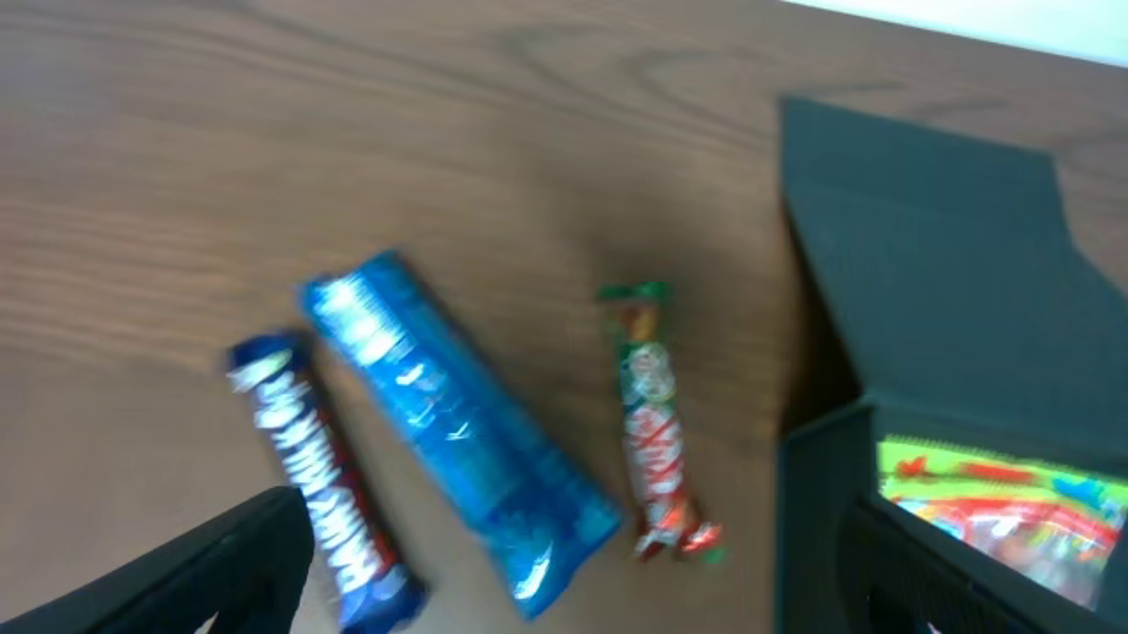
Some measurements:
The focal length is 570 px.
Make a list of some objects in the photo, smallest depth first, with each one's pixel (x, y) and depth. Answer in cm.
- blue foil snack bar: [378, 592], 22.8 cm
- blue foil snack bar: [538, 518], 23.5 cm
- black cardboard box: [950, 279], 30.9 cm

